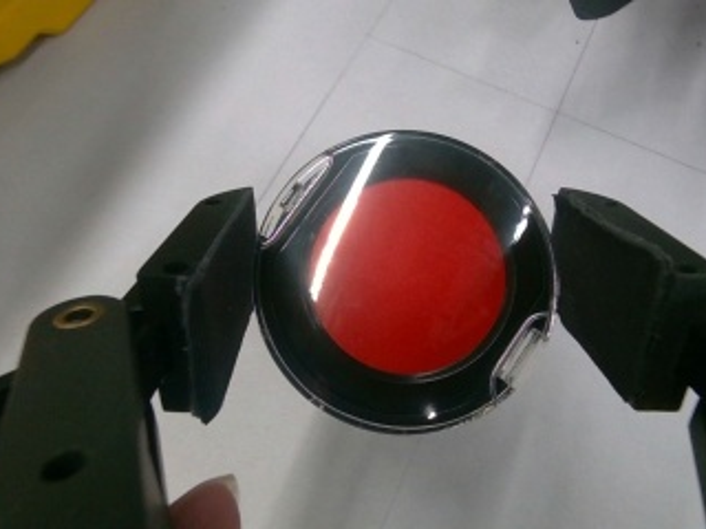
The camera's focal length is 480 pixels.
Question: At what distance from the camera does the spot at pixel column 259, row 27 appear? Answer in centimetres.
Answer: About 22.4 cm from the camera.

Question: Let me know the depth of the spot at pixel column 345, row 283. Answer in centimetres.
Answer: Roughly 9.1 cm.

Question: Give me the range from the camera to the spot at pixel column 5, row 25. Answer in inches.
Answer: Maybe 7.8 in.

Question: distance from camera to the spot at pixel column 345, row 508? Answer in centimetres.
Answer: Roughly 15.2 cm.

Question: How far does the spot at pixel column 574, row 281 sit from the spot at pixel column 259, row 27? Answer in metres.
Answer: My estimate is 0.192 m.

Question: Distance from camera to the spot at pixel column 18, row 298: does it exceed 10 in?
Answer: nope

